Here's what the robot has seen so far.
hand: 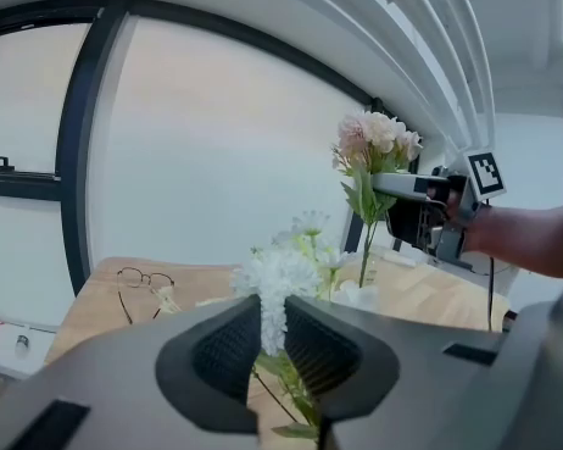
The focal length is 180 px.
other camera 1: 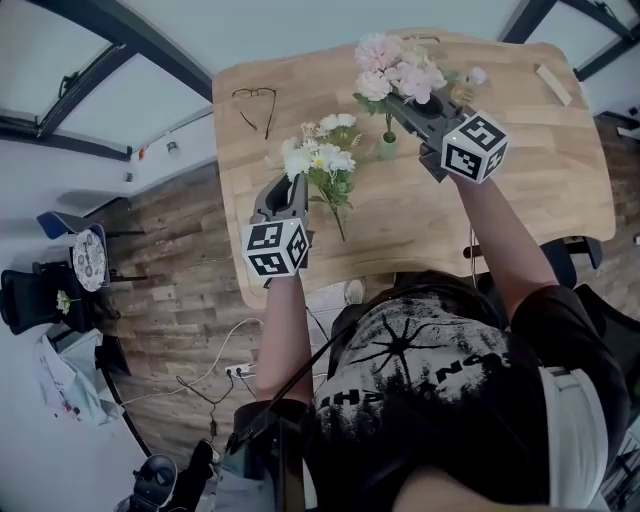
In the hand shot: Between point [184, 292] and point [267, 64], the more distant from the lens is point [267, 64].
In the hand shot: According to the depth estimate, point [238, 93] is 30in from the camera.
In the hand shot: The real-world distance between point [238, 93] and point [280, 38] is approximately 15in.
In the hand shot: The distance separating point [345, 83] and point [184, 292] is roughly 55in.
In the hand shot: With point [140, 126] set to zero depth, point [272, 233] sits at 20in.
